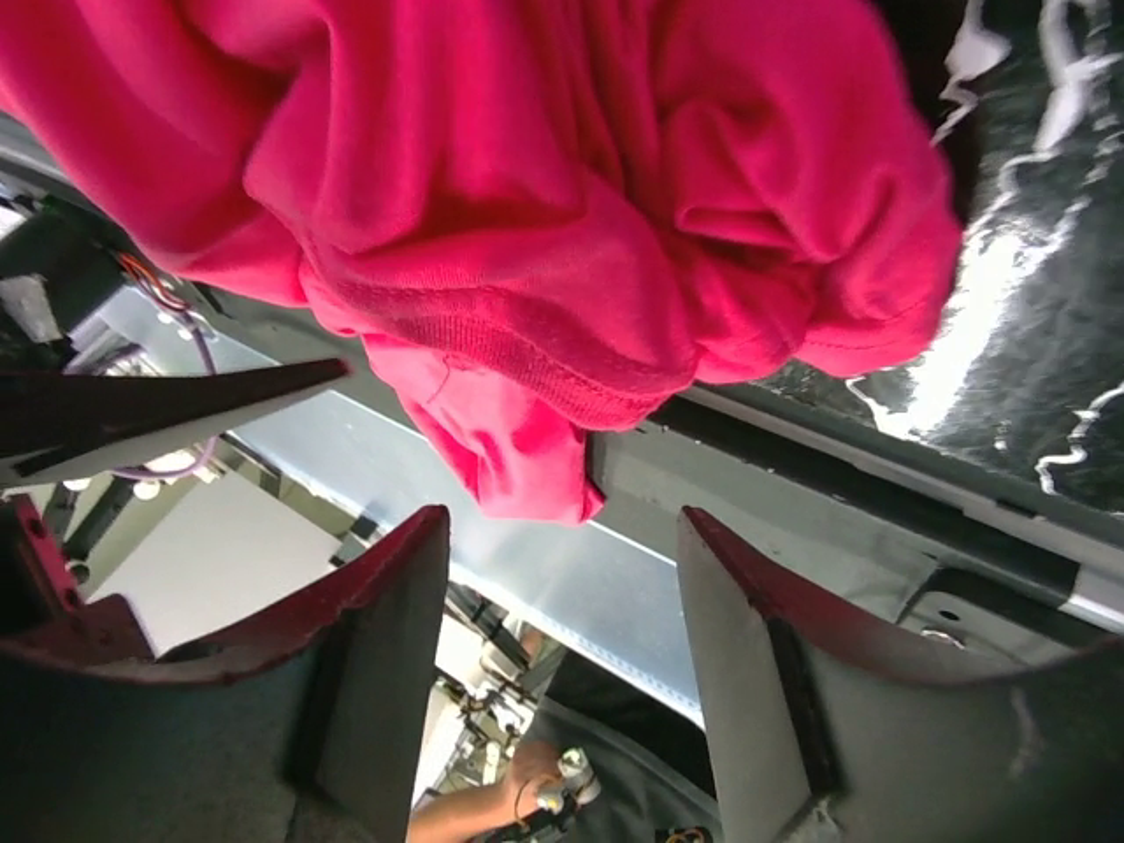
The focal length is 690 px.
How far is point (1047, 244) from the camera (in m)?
0.120
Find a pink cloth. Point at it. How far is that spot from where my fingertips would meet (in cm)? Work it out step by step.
Where the fingertips would meet: at (560, 518), depth ≈ 14.9 cm
Pink cloth: at (568, 209), depth ≈ 11.0 cm
Forward = object depth - fingertip depth = 11.0 - 14.9 = -3.9 cm
Right of the fingertips ≈ 0.2 cm
Down from the fingertips ≈ -5.5 cm
Total distance = √(forward² + right² + down²) = √((-3.9)² + 0.2² + (-5.5)²) = 6.7 cm
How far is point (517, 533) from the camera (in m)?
0.485
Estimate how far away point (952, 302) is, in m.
0.140
